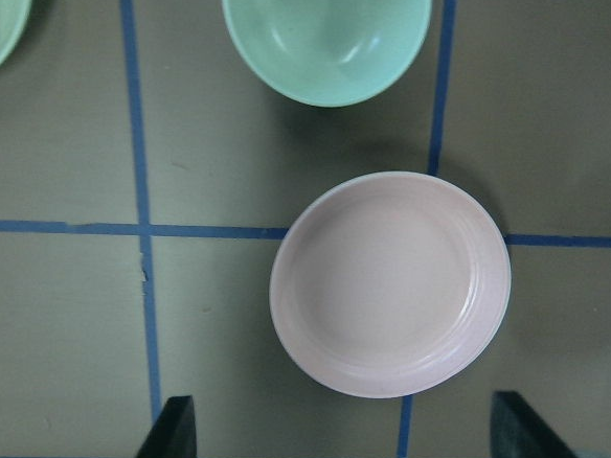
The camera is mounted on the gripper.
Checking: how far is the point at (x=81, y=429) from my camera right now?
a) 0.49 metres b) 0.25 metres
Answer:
a
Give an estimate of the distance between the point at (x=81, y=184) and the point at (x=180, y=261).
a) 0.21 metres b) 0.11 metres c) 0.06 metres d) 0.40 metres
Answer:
b
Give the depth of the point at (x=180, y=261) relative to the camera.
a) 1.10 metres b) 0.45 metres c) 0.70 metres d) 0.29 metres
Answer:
b
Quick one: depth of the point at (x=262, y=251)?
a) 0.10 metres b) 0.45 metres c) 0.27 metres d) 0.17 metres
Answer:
b
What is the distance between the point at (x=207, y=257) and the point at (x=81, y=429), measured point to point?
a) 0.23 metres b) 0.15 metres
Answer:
a
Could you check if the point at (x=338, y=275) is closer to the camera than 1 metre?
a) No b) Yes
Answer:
b
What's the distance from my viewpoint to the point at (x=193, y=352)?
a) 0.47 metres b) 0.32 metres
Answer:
a
